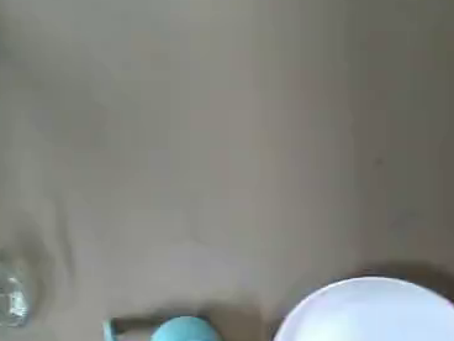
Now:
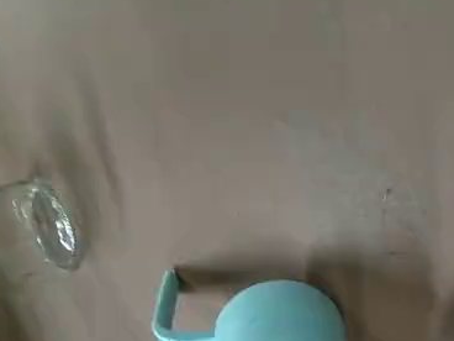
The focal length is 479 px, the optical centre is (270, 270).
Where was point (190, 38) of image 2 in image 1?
[138, 192]
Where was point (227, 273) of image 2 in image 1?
[149, 318]
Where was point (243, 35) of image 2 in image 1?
[169, 195]
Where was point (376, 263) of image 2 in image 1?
[234, 305]
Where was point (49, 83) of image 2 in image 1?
[27, 202]
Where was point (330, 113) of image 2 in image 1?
[212, 234]
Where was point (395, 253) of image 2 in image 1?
[243, 300]
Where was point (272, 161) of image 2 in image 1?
[181, 255]
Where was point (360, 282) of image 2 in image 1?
[227, 316]
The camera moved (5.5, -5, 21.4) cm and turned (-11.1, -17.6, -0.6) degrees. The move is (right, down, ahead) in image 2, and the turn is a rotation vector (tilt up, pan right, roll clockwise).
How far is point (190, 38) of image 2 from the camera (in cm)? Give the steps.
Same point in image 1: (138, 192)
Lens distortion: small
With the camera's turn undone = (138, 192) rotated by (11.1, 17.6, 0.6) degrees = (287, 96)
Disparity in x = 287 − 190 = 97 px
Pixels from centre = 287 − 270 = 17 px
Depth = (focal length × move right − pixels from centre × move ahead) ÷ disparity = (479 × 5.5 − 17 × 21.4) ÷ 97 = (2634.5 − 363.8) ÷ 97 = 2270.7 ÷ 97 = 23.4 cm
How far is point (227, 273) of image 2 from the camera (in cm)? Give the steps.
Same point in image 1: (149, 318)
Lens distortion: small
With the camera's turn undone = (149, 318) rotated by (11.1, 17.6, 0.6) degrees = (299, 224)
Disparity in x = 299 − 227 = 72 px
Pixels from centre = 299 − 270 = 29 px
Depth = (focal length × move right − pixels from centre × move ahead) ÷ disparity = (479 × 5.5 − 29 × 21.4) ÷ 72 = (2634.5 − 620.6) ÷ 72 = 2013.9 ÷ 72 = 28.0 cm
